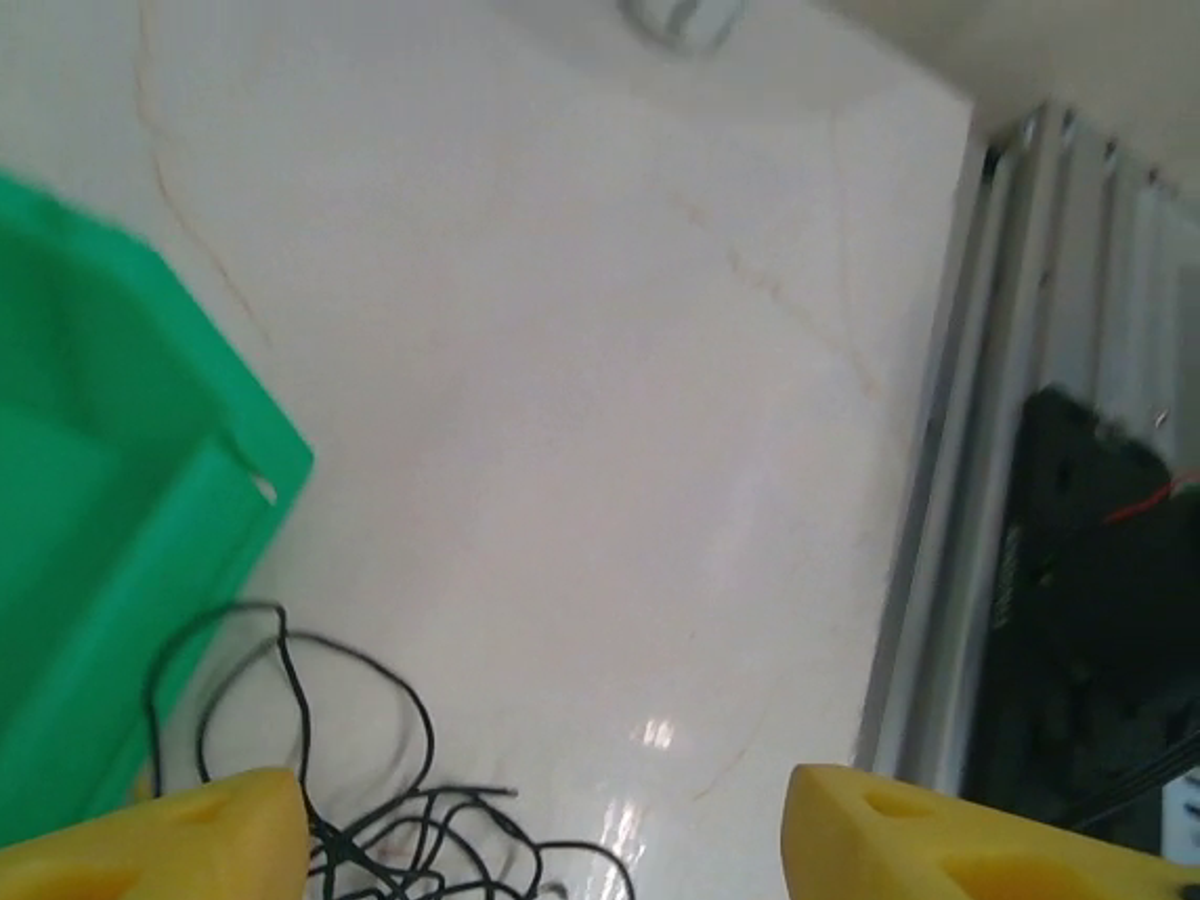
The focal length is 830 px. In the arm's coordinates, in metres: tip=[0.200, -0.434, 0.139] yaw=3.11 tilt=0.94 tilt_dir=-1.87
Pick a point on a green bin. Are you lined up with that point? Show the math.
Green bin: pixel (47, 527)
Going straight down, the gripper lands at: (377, 852)
Error right in the image ≈ -0.084 m
Error up in the image ≈ 0.070 m
Image right, in the arm's axes = (cos(yaw), sin(yaw)) = (cos(3.11), sin(3.11)) = (-1.000, 0.032)
Image up, in the arm's axes = (-sin(yaw), cos(yaw)) = (-0.032, -1.000)
Move = error right * image right + error up * image up = -0.084 * (-1.000, 0.032) + 0.070 * (-0.032, -1.000) = (0.082, -0.073) m
Goal = tip + move = (0.200, -0.434) + (0.082, -0.073) = (0.282, -0.507) m
Length of the move = sqrt(0.082^2 + (-0.073)^2) = 0.110 m
Lined up (within 0.02 m)? 0.110 >= 0.02, so no
